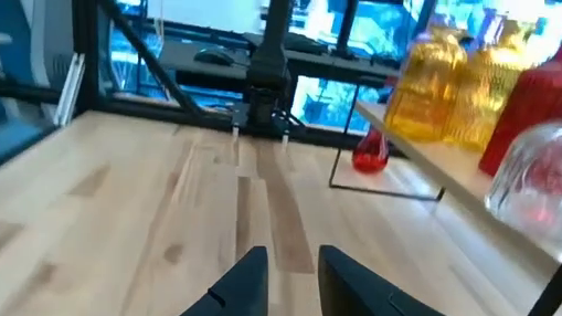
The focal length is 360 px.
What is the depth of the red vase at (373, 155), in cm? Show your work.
Real size ≈ 6.3 cm
Edge pixels: (359, 144), (385, 164)
Size in the image = √((385 − 359)² + (164 − 144)²) = 33 px
Distance = focal length × real size / size in the image = 360 × 6.3 / 33 = 68.7 cm
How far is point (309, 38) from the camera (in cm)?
126.2
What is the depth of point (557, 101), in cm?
26.4
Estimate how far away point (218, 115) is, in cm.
79.8
